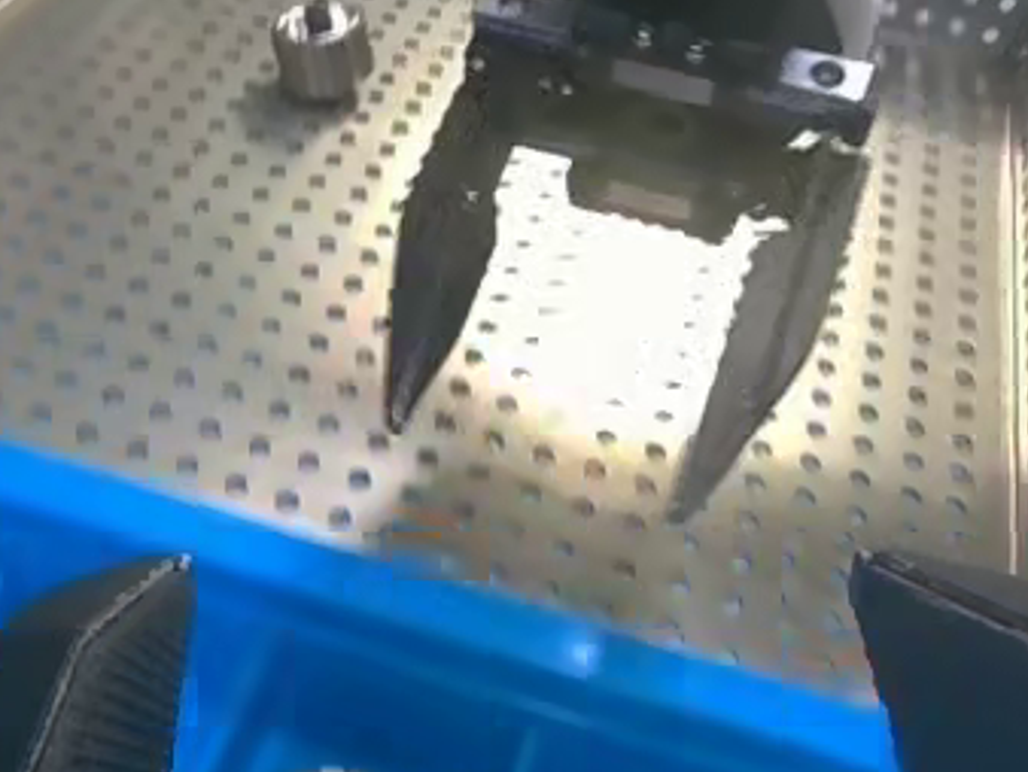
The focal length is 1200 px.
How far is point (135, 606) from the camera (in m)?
0.089
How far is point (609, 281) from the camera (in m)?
0.386
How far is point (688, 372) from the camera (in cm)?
36.1
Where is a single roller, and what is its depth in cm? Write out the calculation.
Position in the image: (314, 47)
Endpoints: (278, 60), (368, 46)
Span in pixels = sqrt((368 - 278)**2 + (60 - 46)**2) = 91 px
True span ~ 3.3 cm
Distance from the camera = focal length * true span / span in pixels = 1200 * 3.3 / 91 = 43.5 cm
